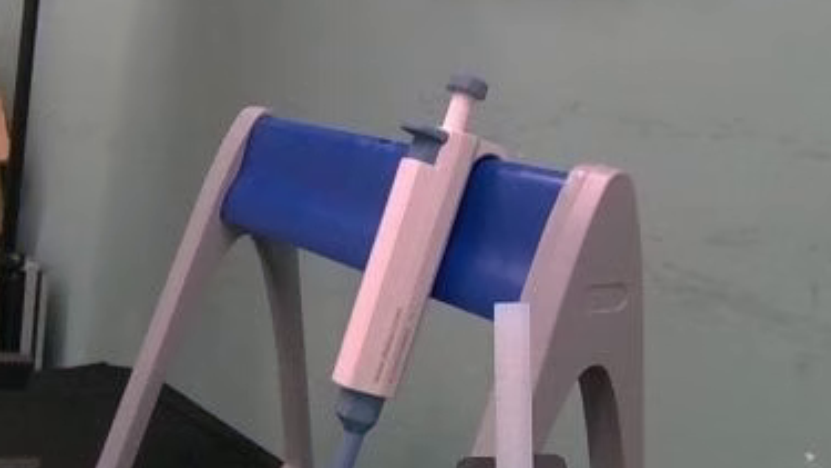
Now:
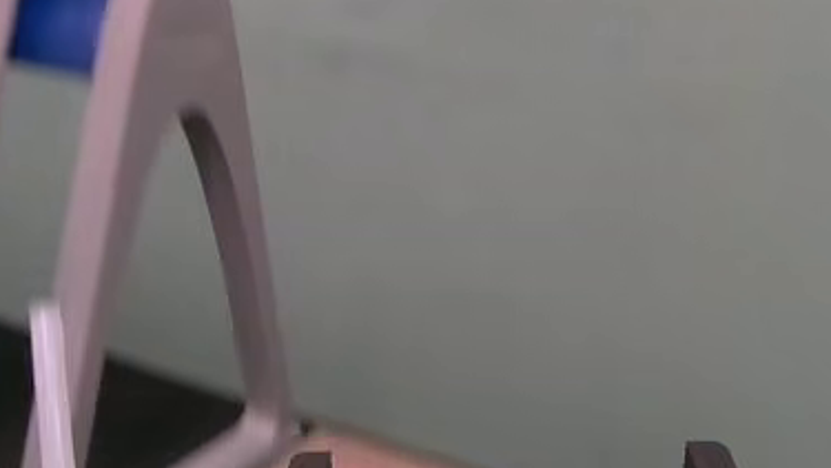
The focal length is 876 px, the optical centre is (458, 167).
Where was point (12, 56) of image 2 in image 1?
[434, 291]
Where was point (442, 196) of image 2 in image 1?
[803, 454]
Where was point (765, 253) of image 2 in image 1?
out of view
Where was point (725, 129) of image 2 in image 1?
out of view
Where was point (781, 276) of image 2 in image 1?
out of view
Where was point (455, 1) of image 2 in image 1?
out of view
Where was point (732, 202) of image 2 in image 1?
out of view
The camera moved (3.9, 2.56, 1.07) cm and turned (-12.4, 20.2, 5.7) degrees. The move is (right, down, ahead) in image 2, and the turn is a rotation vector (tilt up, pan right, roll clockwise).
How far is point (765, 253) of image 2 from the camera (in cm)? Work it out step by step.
Match in image 1: out of view, so can't triangulate
Estimated depth ≈ 64.9 cm
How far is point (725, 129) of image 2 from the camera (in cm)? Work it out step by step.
Match in image 1: out of view, so can't triangulate
Estimated depth ≈ 64.4 cm
